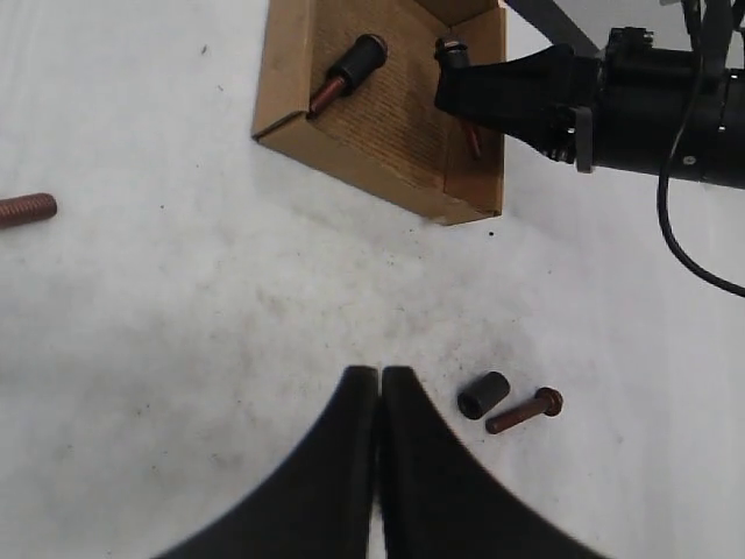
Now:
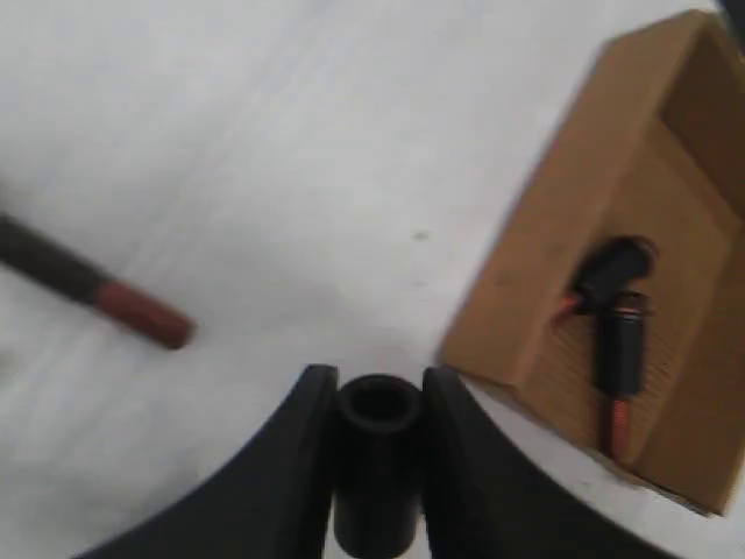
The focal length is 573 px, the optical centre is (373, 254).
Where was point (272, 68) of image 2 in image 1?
out of view
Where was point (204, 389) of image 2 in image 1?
[70, 178]
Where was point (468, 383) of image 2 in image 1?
[284, 159]
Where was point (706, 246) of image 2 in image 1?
[431, 46]
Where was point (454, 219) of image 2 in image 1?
[227, 36]
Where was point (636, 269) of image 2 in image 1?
[376, 54]
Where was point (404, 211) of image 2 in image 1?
[184, 31]
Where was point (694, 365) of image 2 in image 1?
[450, 131]
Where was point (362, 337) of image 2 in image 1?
[186, 131]
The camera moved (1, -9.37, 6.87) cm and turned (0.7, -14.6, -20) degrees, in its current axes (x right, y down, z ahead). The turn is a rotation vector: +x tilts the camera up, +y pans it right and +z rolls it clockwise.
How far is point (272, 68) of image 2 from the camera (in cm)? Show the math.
In image 1: out of view, so can't triangulate
Depth ≈ 17.4 cm
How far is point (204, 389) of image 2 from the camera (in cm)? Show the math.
In image 1: (70, 178)
Lens distortion: small
Corrected for the turn = (70, 178) rotated by (-0.7, 14.6, 20) degrees = (273, 125)
Shift in y = 125 - 389 = -264 px
Pixels from centre = 125 - 254 = -129 px
Depth = (focal length * move down - pixels from centre * move ahead) / shift = (573 * (-9.37) - (-129) * 6.87) / (-264) = (-5369.01 - (-886.23)) / (-264) = -4482.78 / (-264) = 17.0 cm
